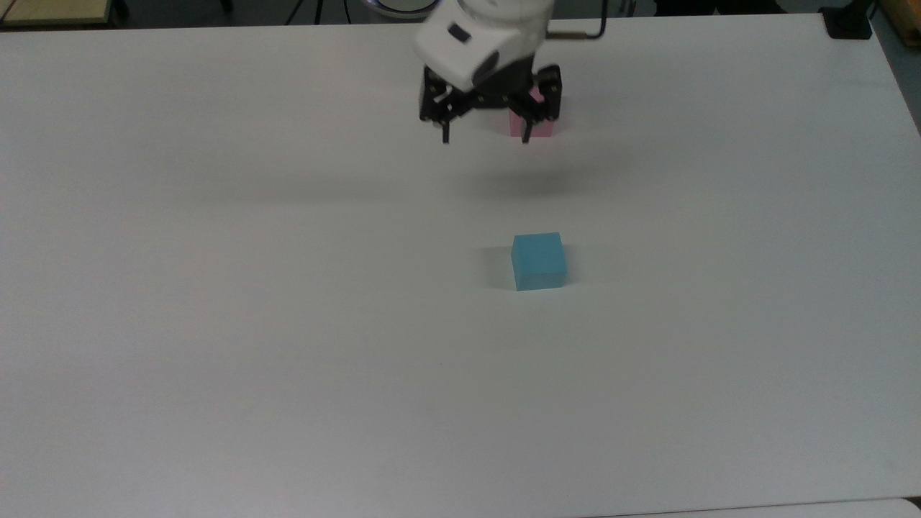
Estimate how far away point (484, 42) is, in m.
0.535
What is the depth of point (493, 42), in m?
0.534
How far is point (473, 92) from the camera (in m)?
0.656
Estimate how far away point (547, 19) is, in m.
0.555
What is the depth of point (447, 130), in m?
0.714
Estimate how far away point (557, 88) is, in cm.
65.4
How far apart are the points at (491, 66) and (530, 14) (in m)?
0.053
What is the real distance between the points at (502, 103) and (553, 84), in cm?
5.5
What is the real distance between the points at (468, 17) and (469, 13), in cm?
0.3
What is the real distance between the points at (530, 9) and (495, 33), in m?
0.034
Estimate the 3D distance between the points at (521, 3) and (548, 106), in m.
0.173
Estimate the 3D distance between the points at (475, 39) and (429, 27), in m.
0.042
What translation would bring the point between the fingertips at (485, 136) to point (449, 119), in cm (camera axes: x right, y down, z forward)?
-4.1, -0.9, -4.9
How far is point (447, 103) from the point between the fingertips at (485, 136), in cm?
6.7
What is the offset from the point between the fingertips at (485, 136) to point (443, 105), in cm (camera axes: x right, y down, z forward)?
-4.7, -2.5, -4.5
